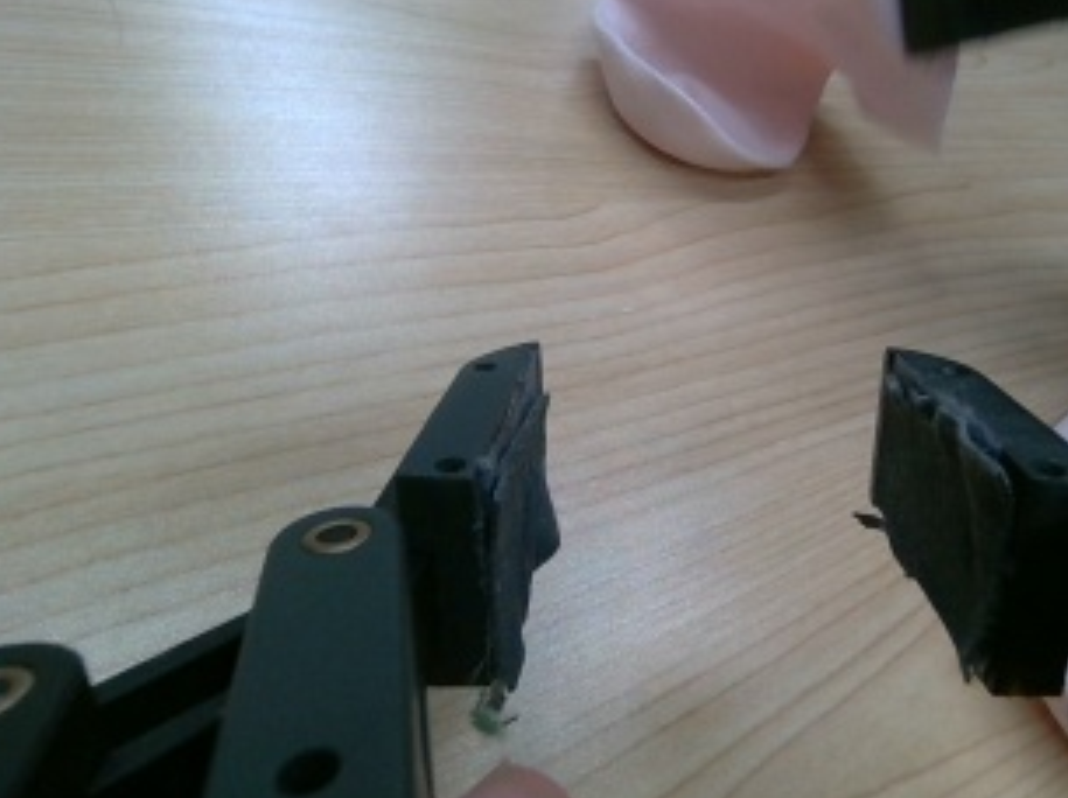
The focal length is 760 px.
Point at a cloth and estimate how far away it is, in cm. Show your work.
Pixel: (723, 47)
Edge pixels: (604, 73), (954, 73)
Apparent size = 954 - 604 = 350 px
True size ≈ 9.1 cm
Distance = focal length · true size / apparent size = 760 · 9.1 / 350 = 19.8 cm
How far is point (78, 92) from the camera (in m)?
0.156
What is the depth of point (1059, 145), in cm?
32.9
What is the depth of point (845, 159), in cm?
25.3
